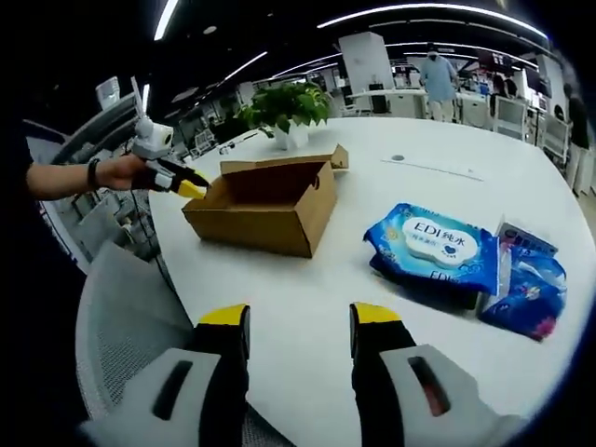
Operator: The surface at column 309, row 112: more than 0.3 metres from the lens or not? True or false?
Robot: true
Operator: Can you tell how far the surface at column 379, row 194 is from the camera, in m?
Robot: 0.373 metres
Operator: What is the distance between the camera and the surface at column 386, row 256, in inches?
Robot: 8.2 inches
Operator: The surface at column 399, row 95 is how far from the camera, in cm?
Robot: 227.5 centimetres
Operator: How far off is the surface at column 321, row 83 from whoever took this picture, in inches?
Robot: 189.2 inches
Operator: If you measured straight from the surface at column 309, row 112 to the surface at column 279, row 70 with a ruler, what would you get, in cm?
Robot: 567.3 centimetres
